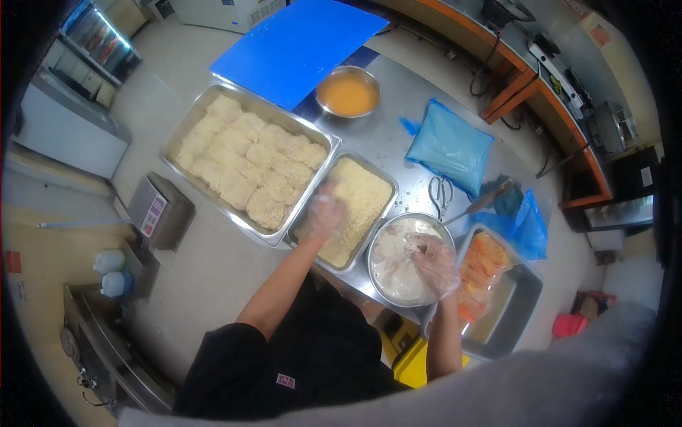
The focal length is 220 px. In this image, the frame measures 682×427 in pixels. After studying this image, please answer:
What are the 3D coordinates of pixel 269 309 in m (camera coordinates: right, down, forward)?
(-0.125, 0.183, 0.369)

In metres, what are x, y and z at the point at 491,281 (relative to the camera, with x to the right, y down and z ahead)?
(0.445, 0.200, 0.490)

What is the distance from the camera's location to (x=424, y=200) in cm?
64.6

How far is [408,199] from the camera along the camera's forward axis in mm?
649

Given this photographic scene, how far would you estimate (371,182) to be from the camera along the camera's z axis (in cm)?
61.8

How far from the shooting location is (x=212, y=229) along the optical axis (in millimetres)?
1369

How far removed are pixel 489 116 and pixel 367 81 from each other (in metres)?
1.558

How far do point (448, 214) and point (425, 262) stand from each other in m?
0.325

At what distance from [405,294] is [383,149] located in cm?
43.5

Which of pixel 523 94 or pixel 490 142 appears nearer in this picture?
pixel 490 142

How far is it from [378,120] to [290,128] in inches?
11.27

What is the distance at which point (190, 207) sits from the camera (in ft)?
4.283

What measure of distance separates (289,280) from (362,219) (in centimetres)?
26.8

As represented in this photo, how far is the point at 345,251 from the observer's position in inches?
23.77

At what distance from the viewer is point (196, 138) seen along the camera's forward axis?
592mm

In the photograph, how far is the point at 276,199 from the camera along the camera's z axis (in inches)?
22.74

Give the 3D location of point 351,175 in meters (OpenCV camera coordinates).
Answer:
(0.043, -0.103, 0.610)

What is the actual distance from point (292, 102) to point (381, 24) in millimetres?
495

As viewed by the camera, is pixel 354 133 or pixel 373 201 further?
pixel 354 133

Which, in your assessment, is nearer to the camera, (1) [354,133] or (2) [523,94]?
(1) [354,133]

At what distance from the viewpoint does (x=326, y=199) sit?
52.0cm
